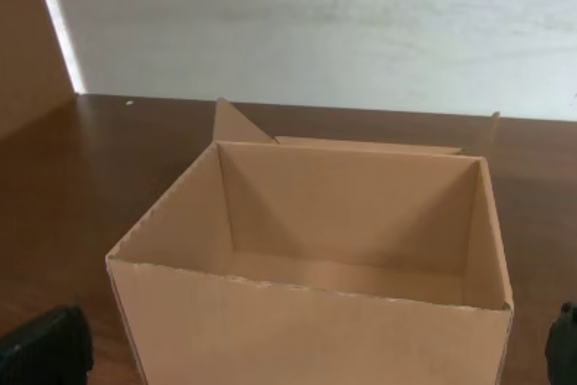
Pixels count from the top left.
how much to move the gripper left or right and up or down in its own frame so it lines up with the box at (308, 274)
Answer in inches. left: 0.6in, then down: 6.7in
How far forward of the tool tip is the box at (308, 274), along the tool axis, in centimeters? 21.9cm
